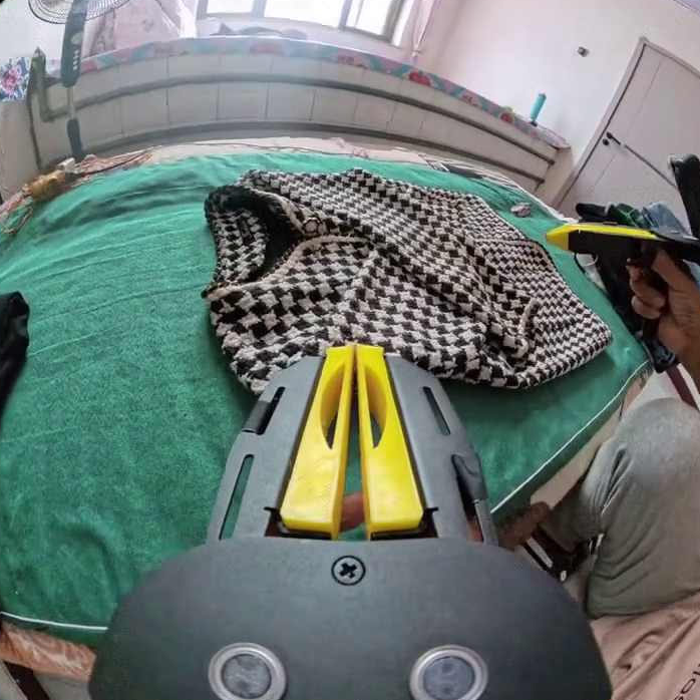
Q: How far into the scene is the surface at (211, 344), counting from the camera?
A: Roughly 24.7 cm
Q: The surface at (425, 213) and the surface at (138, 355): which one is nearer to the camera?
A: The surface at (138, 355)
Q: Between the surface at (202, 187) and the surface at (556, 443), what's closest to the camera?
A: The surface at (556, 443)
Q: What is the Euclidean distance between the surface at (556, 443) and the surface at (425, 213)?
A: Roughly 39.2 cm
